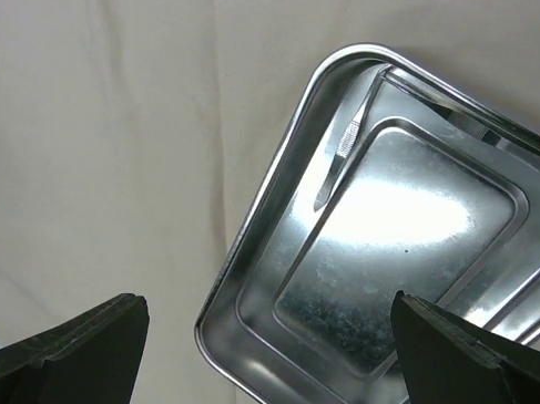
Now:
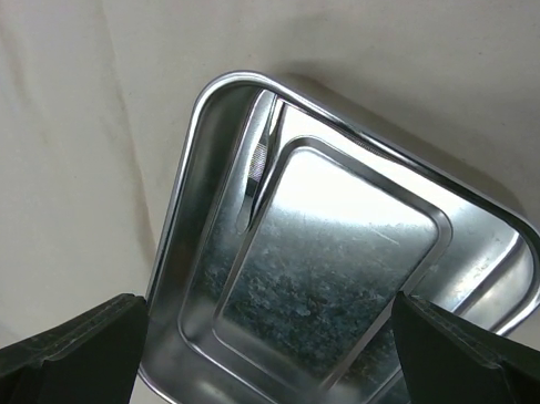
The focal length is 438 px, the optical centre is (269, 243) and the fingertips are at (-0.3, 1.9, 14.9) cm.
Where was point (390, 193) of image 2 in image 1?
[471, 171]
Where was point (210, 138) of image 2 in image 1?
[311, 113]
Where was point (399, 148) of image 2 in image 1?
[505, 114]
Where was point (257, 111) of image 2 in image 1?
[353, 92]
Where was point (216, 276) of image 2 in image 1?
[284, 254]
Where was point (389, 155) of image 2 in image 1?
[488, 126]
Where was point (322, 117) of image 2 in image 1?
[432, 87]
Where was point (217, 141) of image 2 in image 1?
[314, 117]
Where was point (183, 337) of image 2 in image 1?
[239, 317]
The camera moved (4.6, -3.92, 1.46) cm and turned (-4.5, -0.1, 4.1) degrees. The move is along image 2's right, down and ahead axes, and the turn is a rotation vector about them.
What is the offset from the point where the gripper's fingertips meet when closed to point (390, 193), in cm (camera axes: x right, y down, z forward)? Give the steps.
Same point in image 1: (471, 171)
Lens distortion: small
Corrected for the turn = (471, 171) rotated by (4.5, 0.1, -4.1) degrees = (468, 120)
Shift in x = 468 - 390 = 78 px
Pixels from centre = 468 - 269 = 199 px
Depth = (focal length × move right - pixels from centre × move ahead) / shift = (438 × 4.6 - 199 × 1.46) / 78 = (2014.8 - 290.54) / 78 = 1724.26 / 78 = 22.1 cm
Right of the camera = (x - centre x) × depth / focal length = (390 - 269) × 22.1 / 438 = 6.1 cm
Down from the camera = (y - centre y) × depth / focal length = (193 - 243) × 22.1 / 438 = -2.5 cm
Offset = (right, down, depth) - fingertips = (6.1, -2.5, 22.1) - (-0.3, 1.9, 14.9) = (6.4, -4.4, 7.2) cm
Would the fingertips close on that exact spot? no
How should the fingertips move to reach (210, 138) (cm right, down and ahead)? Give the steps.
Same point in image 1: (311, 113)
Lens distortion: small
Corrected for the turn = (311, 113) rotated by (4.5, 0.1, -4.1) degrees = (302, 72)
Shift in x = 302 - 210 = 92 px
Pixels from centre = 302 - 269 = 33 px
Depth = (focal length × move right - pixels from centre × move ahead) / shift = (438 × 4.6 - 33 × 1.46) / 92 = (2014.8 - 48.18) / 92 = 1966.62 / 92 = 21.4 cm
Right of the camera = (x - centre x) × depth / focal length = (210 - 269) × 21.4 / 438 = -2.9 cm
Down from the camera = (y - centre y) × depth / focal length = (138 - 243) × 21.4 / 438 = -5.1 cm
Offset = (right, down, depth) - fingertips = (-2.9, -5.1, 21.4) - (-0.3, 1.9, 14.9) = (-2.6, -7.0, 6.5) cm
Would the fingertips close on that exact spot? no
